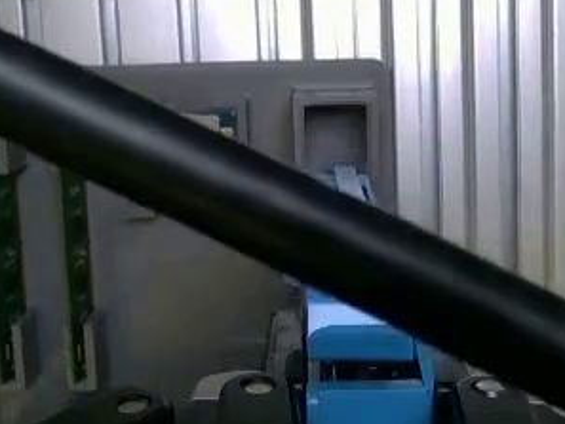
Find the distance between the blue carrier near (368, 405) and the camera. 0.117 m
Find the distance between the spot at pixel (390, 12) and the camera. 0.365 m
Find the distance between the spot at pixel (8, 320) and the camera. 0.382 m
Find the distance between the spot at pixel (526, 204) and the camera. 0.381 m
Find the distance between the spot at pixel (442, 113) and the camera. 0.373 m
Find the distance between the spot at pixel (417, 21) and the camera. 0.365 m
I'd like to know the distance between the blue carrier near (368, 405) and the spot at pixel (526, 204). 0.288 m
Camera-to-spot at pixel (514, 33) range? 0.364 m
